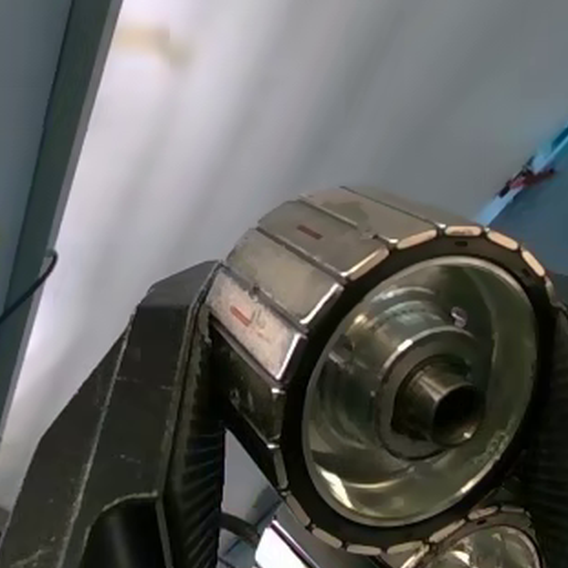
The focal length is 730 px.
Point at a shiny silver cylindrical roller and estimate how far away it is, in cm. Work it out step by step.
Location: (382, 324)
Endpoints: (307, 527), (420, 206)
Size in pixels = sqrt((420 - 307)**2 + (527 - 206)**2) = 340 px
Real size ~ 3.6 cm
Depth = focal length * real size / size in pixels = 730 * 3.6 / 340 = 7.7 cm
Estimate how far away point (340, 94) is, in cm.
73.7
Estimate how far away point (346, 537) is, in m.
0.078
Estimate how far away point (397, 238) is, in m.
0.073
